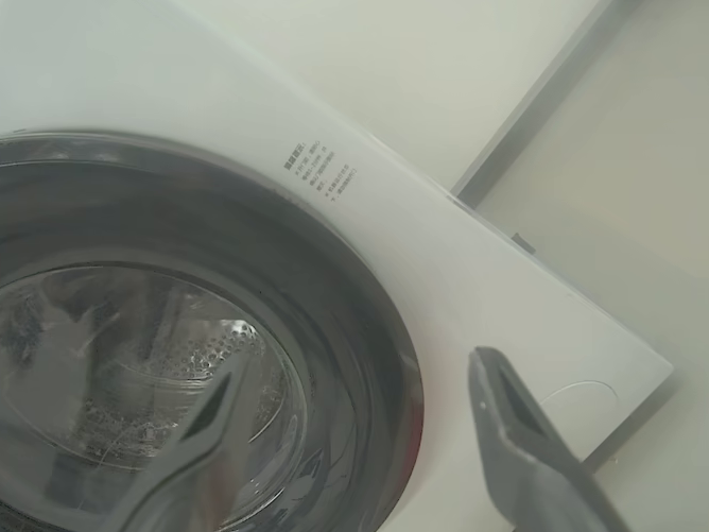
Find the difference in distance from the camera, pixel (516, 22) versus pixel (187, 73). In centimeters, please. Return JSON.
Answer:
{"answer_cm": 56.8}
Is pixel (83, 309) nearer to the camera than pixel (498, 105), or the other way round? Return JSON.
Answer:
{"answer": "pixel (83, 309)"}
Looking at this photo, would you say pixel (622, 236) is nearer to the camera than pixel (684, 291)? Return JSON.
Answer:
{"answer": false}
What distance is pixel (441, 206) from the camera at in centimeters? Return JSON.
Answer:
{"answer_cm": 39.1}
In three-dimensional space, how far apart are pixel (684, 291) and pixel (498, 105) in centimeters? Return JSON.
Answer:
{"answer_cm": 50.9}
